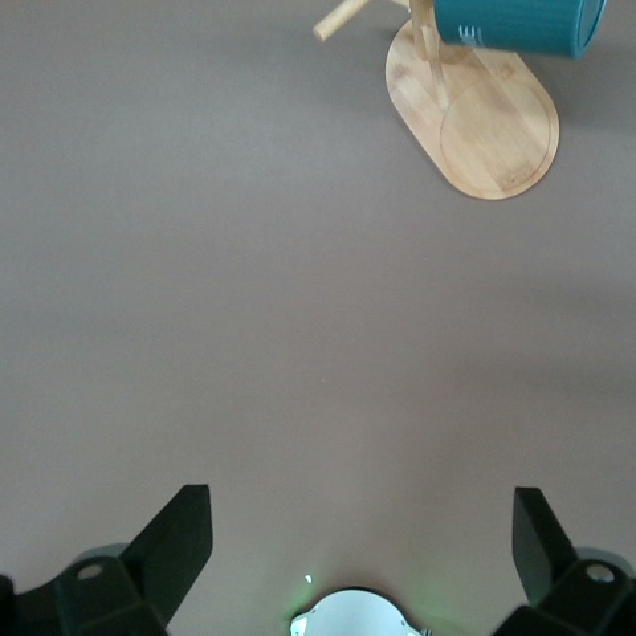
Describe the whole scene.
A plain grey surface fills most of the view, with a wooden stand on a rounded base at the top and a teal cup hanging on it. Two black gripper fingers reach in from the bottom corners. Between them, at the bottom edge, is part of a rounded white object with a faint green glow nearby.
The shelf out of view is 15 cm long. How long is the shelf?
The shelf is 15 cm long.
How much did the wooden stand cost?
The photo can't show what the stand cost.
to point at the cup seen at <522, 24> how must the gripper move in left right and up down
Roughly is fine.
9 cm right, 24 cm up.
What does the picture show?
It shows a teal cup on a wooden stand on a grey surface, seen from above a black two-fingered gripper.
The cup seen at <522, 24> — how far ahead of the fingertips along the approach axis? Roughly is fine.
Roughly 18 cm.
